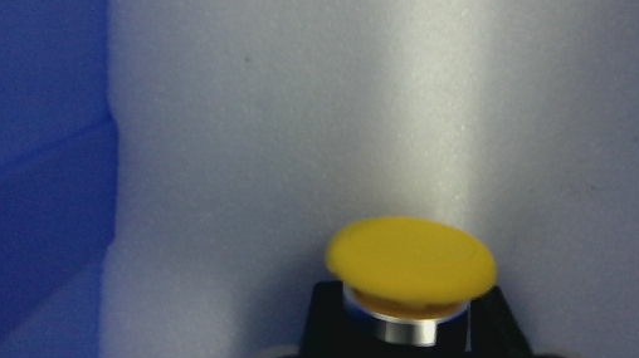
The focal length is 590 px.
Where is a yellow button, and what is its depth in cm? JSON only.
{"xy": [413, 261], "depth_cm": 14.2}
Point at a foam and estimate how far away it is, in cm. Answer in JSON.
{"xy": [482, 21], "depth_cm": 15.1}
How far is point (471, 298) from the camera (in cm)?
13.6
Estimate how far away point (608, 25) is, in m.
0.152
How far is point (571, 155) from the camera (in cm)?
15.7
